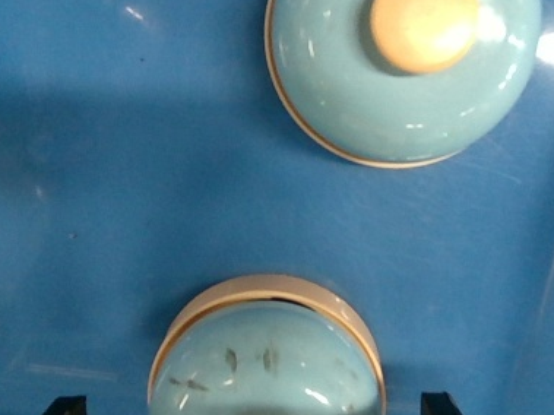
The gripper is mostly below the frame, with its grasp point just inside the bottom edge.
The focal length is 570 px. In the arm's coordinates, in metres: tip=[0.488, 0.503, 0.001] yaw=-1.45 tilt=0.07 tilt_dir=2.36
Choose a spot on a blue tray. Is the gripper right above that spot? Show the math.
Blue tray: pixel (62, 148)
Spot straight below the gripper: (254, 403)
Gap right in the image ≈ -0.050 m
Gap up in the image ≈ 0.075 m
Image right, in the arm's axes = (cos(yaw), sin(yaw)) = (cos(-1.45), sin(-1.45)) = (0.121, -0.993)
Image up, in the arm's axes = (-sin(yaw), cos(yaw)) = (0.993, 0.121)
Move = gap right × image right + gap up × image up = -0.050 × (0.121, -0.993) + 0.075 × (0.993, 0.121) = (0.068, 0.059) m
Target = tip + move = (0.488, 0.503) + (0.068, 0.059) = (0.556, 0.562) m
Distance to move = √(0.068² + 0.059²) = 0.090 m
Lined up (within 0.02 m)? 0.090 ≥ 0.02, so no
